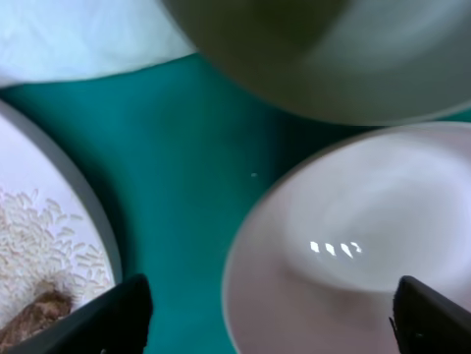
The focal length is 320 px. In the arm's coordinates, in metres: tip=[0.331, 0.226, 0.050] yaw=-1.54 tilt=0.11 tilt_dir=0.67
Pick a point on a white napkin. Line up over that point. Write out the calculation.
White napkin: at (33, 40)
Going straight down, the gripper lands at: (279, 219)
Error right in the image ≈ -0.093 m
Error up in the image ≈ 0.073 m
Image right, in the arm's axes = (cos(yaw), sin(yaw)) = (cos(-1.54), sin(-1.54)) = (0.031, -1.000)
Image up, in the arm's axes = (-sin(yaw), cos(yaw)) = (1.000, 0.031)
Move = error right · image right + error up · image up = -0.093 · (0.031, -1.000) + 0.073 · (1.000, 0.031) = (0.070, 0.095) m
Target = tip + move = (0.331, 0.226) + (0.070, 0.095) = (0.401, 0.321) m
Length of the move = √(0.070² + 0.095²) = 0.118 m
Already lined up (within 0.02 m)? 0.118 ≥ 0.02, so no
